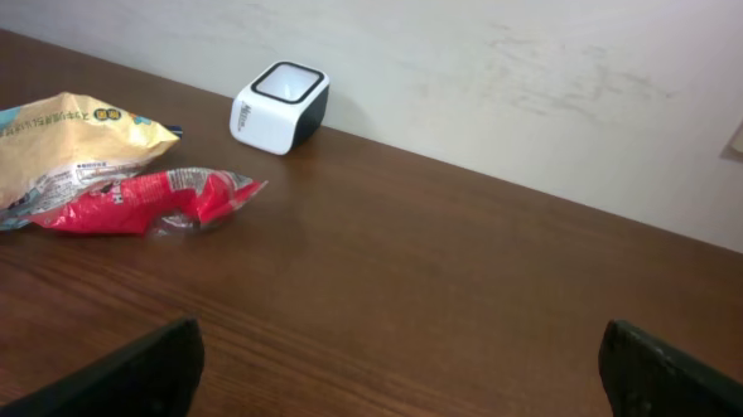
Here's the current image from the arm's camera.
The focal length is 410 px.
1. Are the gripper fingertips closer than 0.2 m to the snack bag near [77, 144]?
no
